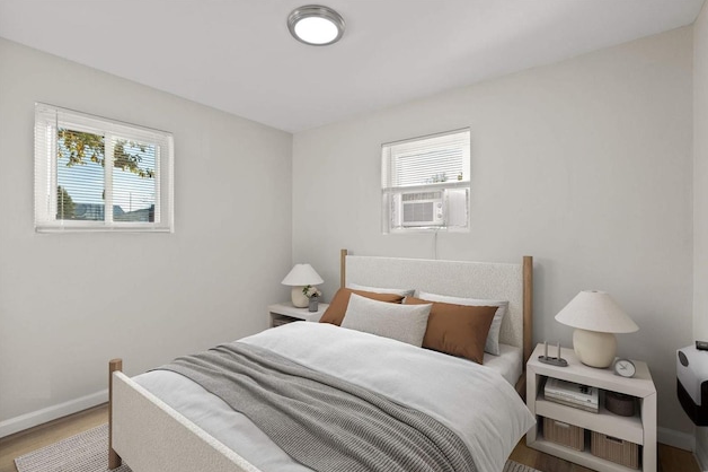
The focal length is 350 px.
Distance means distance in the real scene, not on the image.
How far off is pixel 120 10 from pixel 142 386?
81.0 inches

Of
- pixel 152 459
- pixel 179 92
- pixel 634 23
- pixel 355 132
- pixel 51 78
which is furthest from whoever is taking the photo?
pixel 355 132

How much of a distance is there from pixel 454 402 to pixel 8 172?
302 centimetres

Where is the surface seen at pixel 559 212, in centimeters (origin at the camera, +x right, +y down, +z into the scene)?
(148, -17, 247)

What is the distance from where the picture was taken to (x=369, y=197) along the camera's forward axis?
3.50 meters

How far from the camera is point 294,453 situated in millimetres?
1227

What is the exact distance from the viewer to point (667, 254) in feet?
6.95

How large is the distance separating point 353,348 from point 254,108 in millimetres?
2542

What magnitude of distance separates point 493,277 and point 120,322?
9.72 feet

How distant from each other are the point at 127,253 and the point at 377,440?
8.37 feet

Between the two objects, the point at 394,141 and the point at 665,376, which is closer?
the point at 665,376

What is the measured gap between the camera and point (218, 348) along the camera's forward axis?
2.18 metres

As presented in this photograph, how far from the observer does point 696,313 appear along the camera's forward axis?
2003 millimetres

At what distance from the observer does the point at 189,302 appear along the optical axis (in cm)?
324

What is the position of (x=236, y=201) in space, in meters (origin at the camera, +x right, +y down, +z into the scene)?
(-1.22, -0.36, 3.60)

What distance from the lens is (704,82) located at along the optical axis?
1879 millimetres

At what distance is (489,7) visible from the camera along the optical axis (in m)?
1.90

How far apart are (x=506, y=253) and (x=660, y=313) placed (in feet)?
3.16

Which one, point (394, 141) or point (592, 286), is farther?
point (394, 141)

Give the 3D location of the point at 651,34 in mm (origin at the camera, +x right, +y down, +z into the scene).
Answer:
(1865, -1263, 2155)

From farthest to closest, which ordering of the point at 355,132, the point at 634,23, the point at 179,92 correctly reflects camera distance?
1. the point at 355,132
2. the point at 179,92
3. the point at 634,23

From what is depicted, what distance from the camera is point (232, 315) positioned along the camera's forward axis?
11.7 ft
